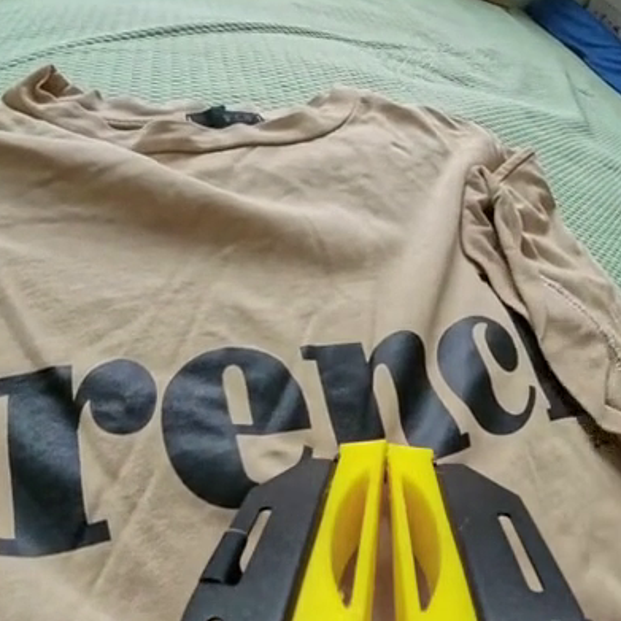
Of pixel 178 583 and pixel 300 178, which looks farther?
pixel 300 178

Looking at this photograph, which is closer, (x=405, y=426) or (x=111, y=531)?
(x=111, y=531)

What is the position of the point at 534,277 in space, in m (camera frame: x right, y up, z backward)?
(0.140, 0.029, -0.268)

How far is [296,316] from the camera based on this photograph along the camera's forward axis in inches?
8.26

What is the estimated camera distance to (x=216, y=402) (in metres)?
0.173

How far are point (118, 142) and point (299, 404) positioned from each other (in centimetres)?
18.1

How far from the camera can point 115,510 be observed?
138 mm

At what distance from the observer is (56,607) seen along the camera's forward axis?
4.32 inches

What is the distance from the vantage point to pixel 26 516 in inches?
5.01

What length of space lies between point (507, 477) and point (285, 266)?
149 millimetres

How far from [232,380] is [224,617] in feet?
0.390

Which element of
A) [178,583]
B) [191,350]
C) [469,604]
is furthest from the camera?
[191,350]

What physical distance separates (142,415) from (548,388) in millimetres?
211

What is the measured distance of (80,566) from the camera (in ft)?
0.400

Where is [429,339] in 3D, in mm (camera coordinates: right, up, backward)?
(61, -13, -225)

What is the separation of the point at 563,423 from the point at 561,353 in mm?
46

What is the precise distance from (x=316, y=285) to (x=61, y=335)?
0.118 metres

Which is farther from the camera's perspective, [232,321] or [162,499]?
[232,321]

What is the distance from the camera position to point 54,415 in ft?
0.500

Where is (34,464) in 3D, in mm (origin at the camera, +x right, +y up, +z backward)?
(-101, -46, -139)

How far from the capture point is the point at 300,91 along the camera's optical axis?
348 millimetres

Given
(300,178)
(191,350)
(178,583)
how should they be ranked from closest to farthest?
(178,583)
(191,350)
(300,178)

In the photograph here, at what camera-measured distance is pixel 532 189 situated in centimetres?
34.1
